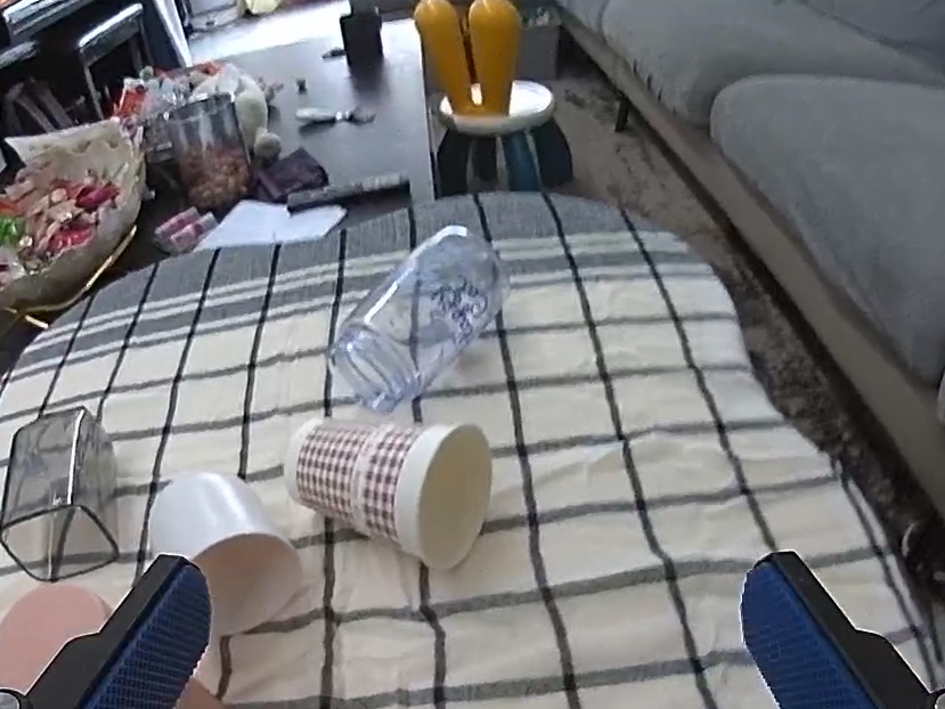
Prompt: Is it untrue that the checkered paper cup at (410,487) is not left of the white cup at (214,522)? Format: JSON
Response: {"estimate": "no"}

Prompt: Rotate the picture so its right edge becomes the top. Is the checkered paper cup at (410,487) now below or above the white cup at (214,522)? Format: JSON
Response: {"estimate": "above"}

